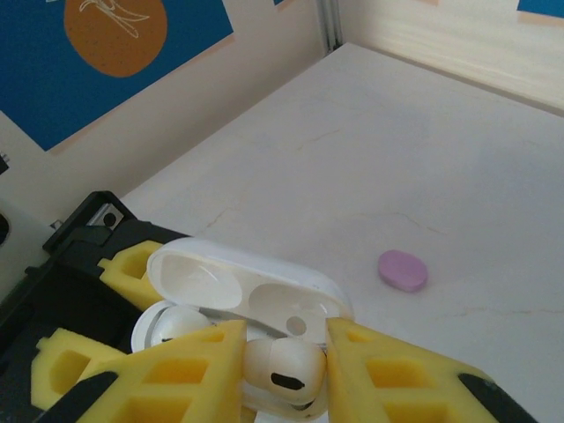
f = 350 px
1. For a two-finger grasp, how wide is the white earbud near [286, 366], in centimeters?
approx. 1.2 centimeters
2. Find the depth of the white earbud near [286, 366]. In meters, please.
approx. 0.076 meters
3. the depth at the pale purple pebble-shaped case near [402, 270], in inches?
approx. 16.4 inches
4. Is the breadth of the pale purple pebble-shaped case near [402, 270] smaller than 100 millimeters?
yes
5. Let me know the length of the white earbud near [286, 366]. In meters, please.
approx. 0.018 meters
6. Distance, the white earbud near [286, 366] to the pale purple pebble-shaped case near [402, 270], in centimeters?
approx. 37.2 centimeters
